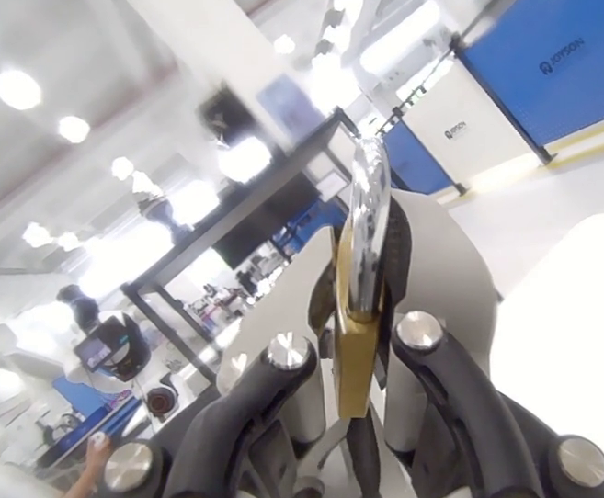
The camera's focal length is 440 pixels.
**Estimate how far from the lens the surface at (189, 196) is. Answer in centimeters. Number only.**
613.0

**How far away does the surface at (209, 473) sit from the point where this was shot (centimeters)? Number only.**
7.2

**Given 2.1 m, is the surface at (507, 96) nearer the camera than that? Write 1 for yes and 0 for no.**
0

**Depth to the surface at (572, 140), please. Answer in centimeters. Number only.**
273.7

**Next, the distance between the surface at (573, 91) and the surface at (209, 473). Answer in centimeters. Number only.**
307.0

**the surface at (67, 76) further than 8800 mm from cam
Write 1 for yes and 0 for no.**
0

